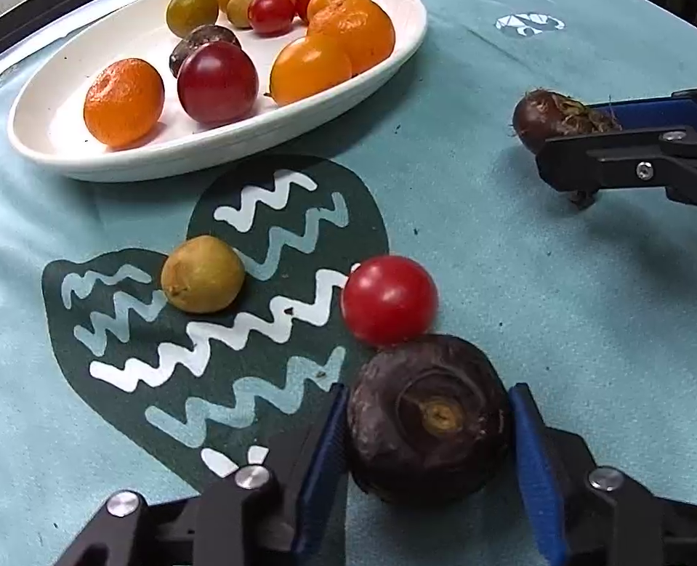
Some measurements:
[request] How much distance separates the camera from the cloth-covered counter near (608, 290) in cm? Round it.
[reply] 14 centimetres
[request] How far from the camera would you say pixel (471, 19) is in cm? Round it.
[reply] 25 centimetres
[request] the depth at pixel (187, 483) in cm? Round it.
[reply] 12 centimetres
